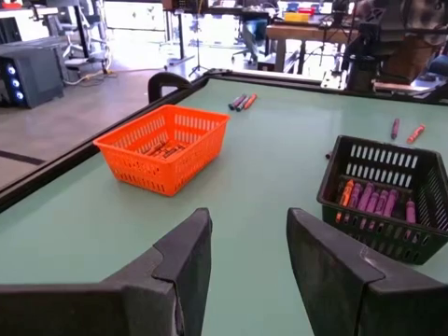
> distance from the black bin @ <401, 168> to the purple crayon @ <393, 194>?
3.7 cm
> What's the orange bin @ <190, 126>'s width?
17.7 cm
